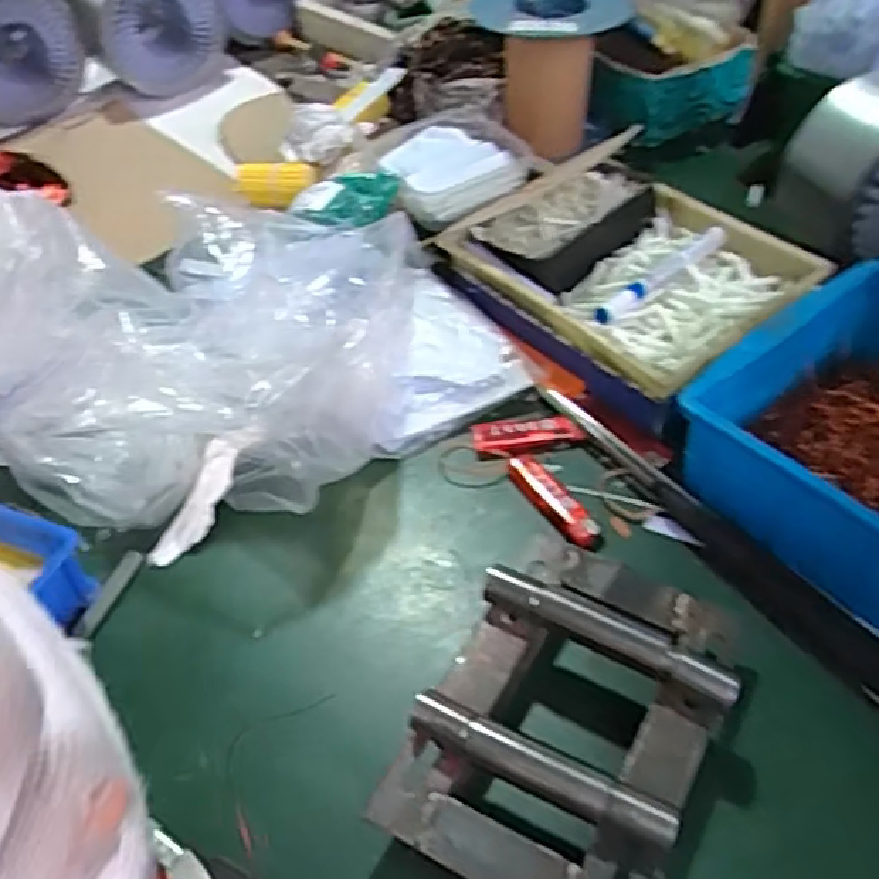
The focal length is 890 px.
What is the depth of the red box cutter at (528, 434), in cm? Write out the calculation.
Edge pixels: (471, 447), (583, 431)
Physical span across the view ≈ 8.0 cm
Apparent span = √((583 - 471)² + (447 - 431)²) = 113 px
Distance = focal length · physical span / apparent span = 890 · 8.0 / 113 = 63.0 cm
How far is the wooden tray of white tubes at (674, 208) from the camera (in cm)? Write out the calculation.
Edge pixels: (425, 243), (833, 268)
Physical span across the view ≈ 31.3 cm
Apparent span = √((833 - 425)² + (268 - 243)²) = 409 px
Distance = focal length · physical span / apparent span = 890 · 31.3 / 409 = 68.1 cm
